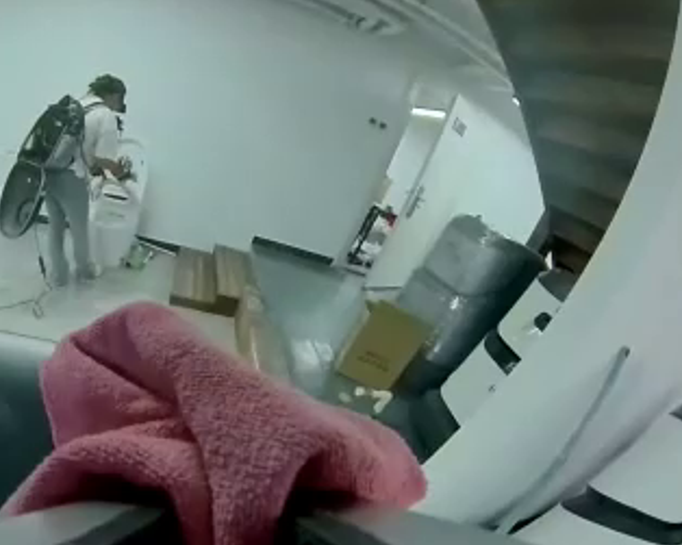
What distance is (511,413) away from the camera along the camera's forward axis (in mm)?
779

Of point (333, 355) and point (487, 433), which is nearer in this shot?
point (487, 433)

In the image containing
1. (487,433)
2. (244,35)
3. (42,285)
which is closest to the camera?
(487,433)

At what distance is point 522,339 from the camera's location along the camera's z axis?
151.1 centimetres

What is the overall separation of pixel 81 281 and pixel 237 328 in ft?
4.210

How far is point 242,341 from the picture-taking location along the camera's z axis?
207.8 centimetres

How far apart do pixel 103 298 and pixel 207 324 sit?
2.659ft

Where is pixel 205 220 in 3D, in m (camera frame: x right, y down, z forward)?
(-1.290, -0.543, 3.017)

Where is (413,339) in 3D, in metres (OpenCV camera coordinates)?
(0.414, 0.365, 1.880)

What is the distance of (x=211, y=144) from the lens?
2758 mm

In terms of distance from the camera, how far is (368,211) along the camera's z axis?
12.172 ft

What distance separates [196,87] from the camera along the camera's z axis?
250.7cm

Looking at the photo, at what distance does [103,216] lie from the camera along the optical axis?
216.4cm

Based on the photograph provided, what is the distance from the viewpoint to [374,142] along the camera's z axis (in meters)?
3.384

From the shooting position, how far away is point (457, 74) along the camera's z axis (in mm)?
3233

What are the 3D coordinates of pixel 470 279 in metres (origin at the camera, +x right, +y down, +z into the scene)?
(0.767, 0.028, 2.025)

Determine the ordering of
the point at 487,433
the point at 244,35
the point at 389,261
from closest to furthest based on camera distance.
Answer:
the point at 487,433
the point at 244,35
the point at 389,261

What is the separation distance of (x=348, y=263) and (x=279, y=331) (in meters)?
1.932

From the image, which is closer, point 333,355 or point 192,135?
point 333,355

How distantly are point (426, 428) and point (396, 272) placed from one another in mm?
2267

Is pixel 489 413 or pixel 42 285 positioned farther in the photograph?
pixel 42 285

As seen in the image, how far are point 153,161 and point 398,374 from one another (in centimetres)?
265.8

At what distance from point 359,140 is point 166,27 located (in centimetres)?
203.7
